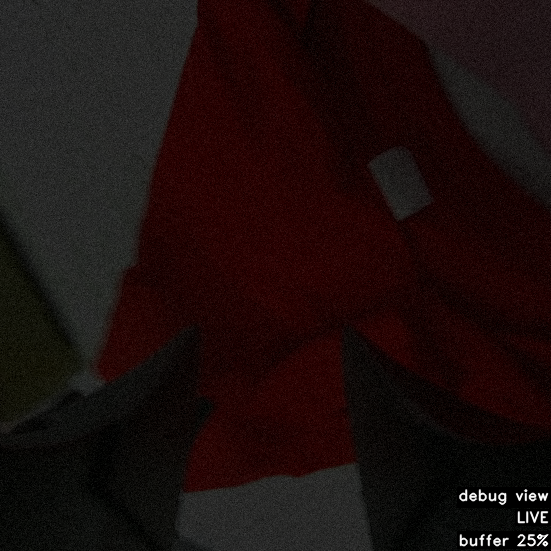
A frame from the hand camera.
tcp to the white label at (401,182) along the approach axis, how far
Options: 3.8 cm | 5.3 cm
5.3 cm
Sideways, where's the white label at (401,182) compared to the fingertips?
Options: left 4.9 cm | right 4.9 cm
right 4.9 cm
